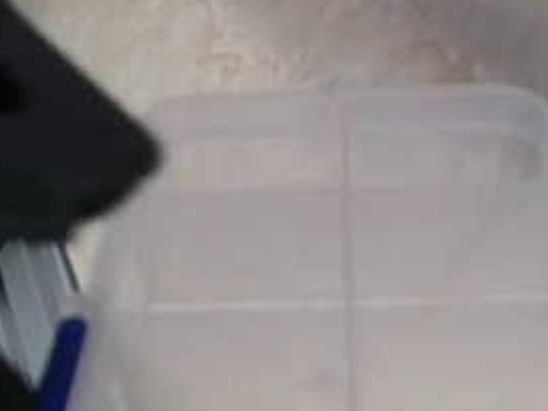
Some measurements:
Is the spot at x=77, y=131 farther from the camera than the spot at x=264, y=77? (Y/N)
N
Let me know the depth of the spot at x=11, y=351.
The spot at x=11, y=351 sits 47.5 centimetres from the camera.
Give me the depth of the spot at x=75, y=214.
The range from the camera to the spot at x=75, y=214 is 10.0 centimetres.
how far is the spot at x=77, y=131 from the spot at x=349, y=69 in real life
The actual distance between the spot at x=349, y=69 and the spot at x=77, y=131 is close to 27.4 centimetres.
